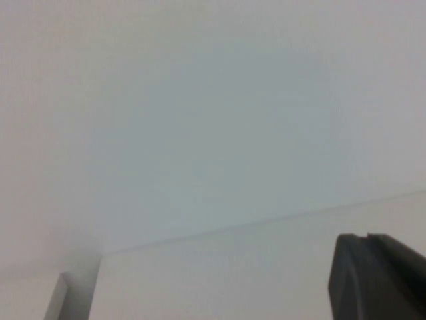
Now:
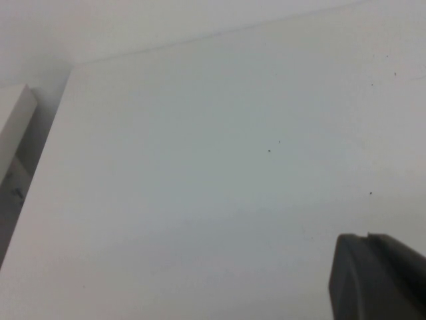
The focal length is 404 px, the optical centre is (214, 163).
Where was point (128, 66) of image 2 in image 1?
[153, 258]
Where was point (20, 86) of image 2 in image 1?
[54, 275]
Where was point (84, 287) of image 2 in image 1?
out of view
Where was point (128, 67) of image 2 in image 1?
[153, 260]
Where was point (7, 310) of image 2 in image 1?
out of view
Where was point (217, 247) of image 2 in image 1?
out of view
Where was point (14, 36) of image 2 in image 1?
[54, 233]
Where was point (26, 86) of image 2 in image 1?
[60, 275]
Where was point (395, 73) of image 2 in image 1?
hidden
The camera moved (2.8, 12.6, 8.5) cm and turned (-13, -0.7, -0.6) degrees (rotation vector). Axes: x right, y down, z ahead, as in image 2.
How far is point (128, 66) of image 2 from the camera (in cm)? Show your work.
Same point in image 1: (153, 258)
Lens distortion: small
Corrected for the turn = (153, 258) rotated by (13, 0.7, 0.6) degrees = (159, 164)
Parallax in y = 164 - 66 = 98 px
Pixels from centre = 164 - 163 = 1 px
Depth = (focal length * move down - pixels from centre * move ahead) / parallax = (404 * 12.6 - 1 * 8.5) / 98 = (5090.4 - 8.5) / 98 = 5081.9 / 98 = 51.9 cm
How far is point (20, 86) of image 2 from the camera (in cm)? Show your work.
Same point in image 1: (54, 275)
Lens distortion: small
Corrected for the turn = (54, 275) rotated by (13, 0.7, 0.6) degrees = (65, 179)
Parallax in y = 179 - 86 = 93 px
Pixels from centre = 179 - 163 = 16 px
Depth = (focal length * move down - pixels from centre * move ahead) / parallax = (404 * 12.6 - 16 * 8.5) / 93 = (5090.4 - 136) / 93 = 4954.4 / 93 = 53.3 cm
